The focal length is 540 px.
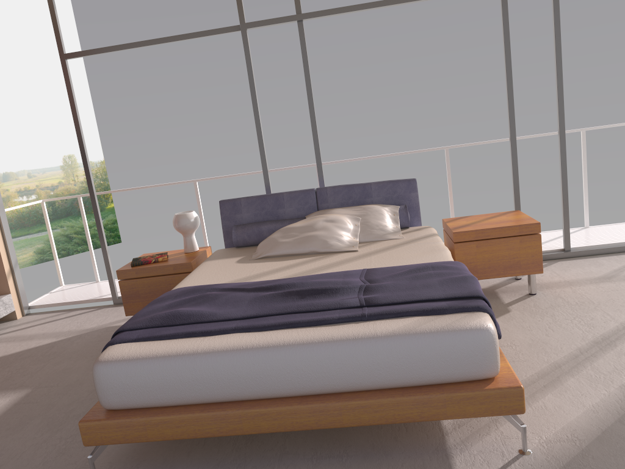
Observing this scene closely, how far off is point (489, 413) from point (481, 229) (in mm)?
1954

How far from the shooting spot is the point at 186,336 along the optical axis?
2.58m

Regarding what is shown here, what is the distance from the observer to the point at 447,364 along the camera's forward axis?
2.28 metres

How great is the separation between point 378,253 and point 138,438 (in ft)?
6.30

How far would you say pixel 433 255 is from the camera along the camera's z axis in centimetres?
342

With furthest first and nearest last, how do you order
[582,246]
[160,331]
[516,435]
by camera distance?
1. [582,246]
2. [160,331]
3. [516,435]

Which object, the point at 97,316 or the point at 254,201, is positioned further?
the point at 97,316

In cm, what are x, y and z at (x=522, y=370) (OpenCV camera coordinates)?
(116, 75, 298)

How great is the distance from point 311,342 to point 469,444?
84cm

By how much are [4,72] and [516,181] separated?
2123 centimetres

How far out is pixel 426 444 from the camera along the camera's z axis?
244 cm

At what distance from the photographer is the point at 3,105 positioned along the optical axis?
20337 millimetres

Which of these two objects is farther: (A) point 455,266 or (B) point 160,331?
(A) point 455,266

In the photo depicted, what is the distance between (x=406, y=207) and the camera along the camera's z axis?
432 cm

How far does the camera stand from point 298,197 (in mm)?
4554

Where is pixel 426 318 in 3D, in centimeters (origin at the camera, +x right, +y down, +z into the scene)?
(51, 37, 241)

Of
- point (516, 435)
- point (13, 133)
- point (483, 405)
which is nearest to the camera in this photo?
point (483, 405)

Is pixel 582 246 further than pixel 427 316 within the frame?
Yes

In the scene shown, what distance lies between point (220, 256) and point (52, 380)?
1.45 m

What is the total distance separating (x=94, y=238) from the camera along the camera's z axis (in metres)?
23.0

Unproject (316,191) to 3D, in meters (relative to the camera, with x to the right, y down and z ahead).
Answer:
(0.03, -0.36, 4.54)

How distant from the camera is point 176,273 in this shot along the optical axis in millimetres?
4270

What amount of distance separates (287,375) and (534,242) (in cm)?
243
